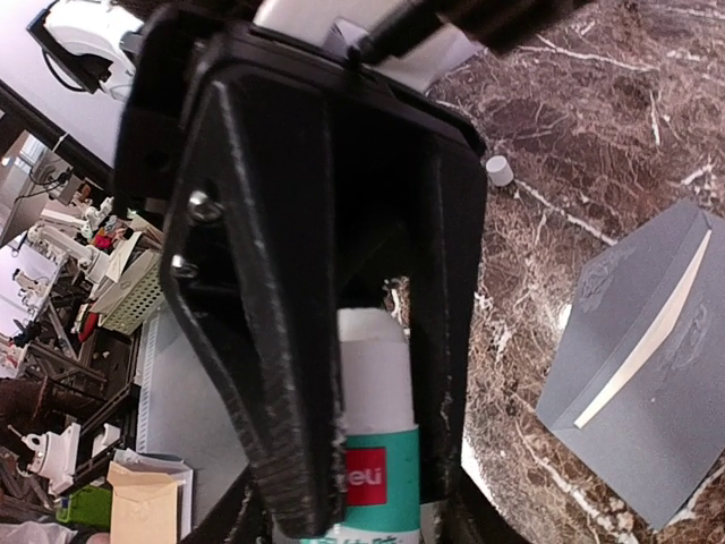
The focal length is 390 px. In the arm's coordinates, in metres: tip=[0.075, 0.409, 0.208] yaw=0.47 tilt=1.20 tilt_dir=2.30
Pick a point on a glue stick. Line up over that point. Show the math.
Glue stick: at (383, 456)
Where the gripper would land: (353, 469)
Error right in the picture: about 0.028 m
Error up in the picture: about -0.005 m (measured in the arm's xy plane; from this camera angle, the point appears above the landing spot)
Picture right, in the arm's axes = (cos(yaw), sin(yaw)) = (cos(0.47), sin(0.47)) = (0.892, 0.453)
Picture up, in the arm's axes = (-sin(yaw), cos(yaw)) = (-0.453, 0.892)
Move = error right * picture right + error up * picture up = 0.028 * (0.892, 0.453) + (-0.005) * (-0.453, 0.892) = (0.027, 0.008) m
Goal = tip + move = (0.075, 0.409) + (0.027, 0.008) = (0.102, 0.417) m
Length of the move = sqrt(0.027^2 + 0.008^2) = 0.028 m
Lined up already (within 0.02 m)? 0.028 >= 0.02, so no
